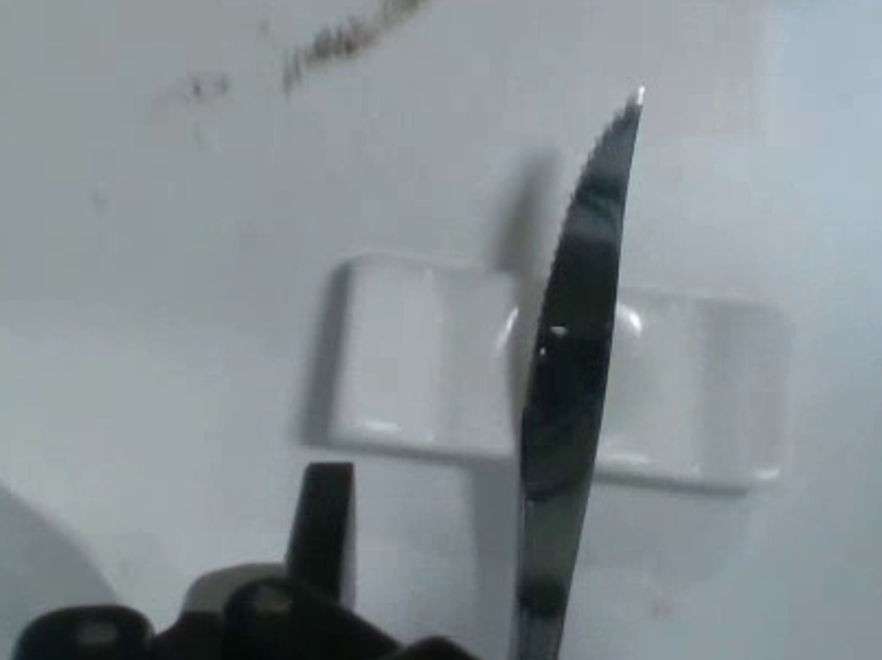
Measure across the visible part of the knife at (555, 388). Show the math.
True size: about 1.6 cm
Edge pixels: (526, 384), (604, 395)
Apparent size = sqrt((604 - 526)^2 + (395 - 384)^2) = 79 px
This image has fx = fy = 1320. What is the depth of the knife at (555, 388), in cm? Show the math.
Distance = focal length * true size / apparent size = 1320 * 1.6 / 79 = 26.7 cm
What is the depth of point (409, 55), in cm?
29.7
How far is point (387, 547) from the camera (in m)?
0.29
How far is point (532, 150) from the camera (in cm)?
29.8
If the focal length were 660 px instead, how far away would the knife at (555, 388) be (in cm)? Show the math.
Distance = focal length * true size / apparent size = 660 * 1.6 / 79 = 13.4 cm
